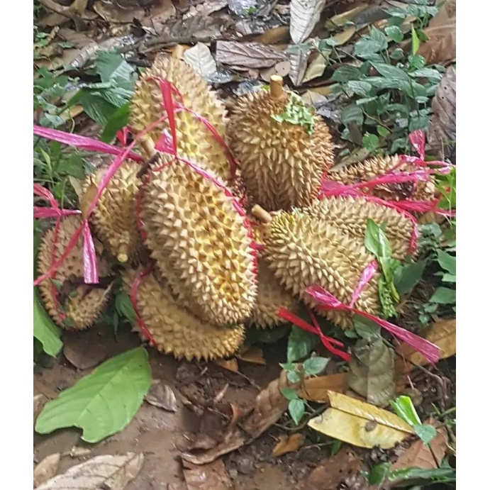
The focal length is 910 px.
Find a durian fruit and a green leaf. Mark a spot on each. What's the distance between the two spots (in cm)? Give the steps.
Durian fruit: at (201, 242), depth ≈ 132.3 cm
Green leaf: at (101, 398), depth ≈ 132.4 cm
Difference in the image plane ≈ 26.8 cm
Depth difference = 132.4 − 132.3 = 0.1 cm
Total distance = √(difference in the image plane² + depth difference²) = √(26.8² + 0.1²) = 26.8 cm
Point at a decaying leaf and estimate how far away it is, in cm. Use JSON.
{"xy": [360, 423], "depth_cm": 129.4}
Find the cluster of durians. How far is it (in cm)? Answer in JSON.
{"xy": [219, 223], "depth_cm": 134.0}
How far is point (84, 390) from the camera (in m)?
1.336
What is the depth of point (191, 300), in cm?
135.2
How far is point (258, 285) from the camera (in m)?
1.402
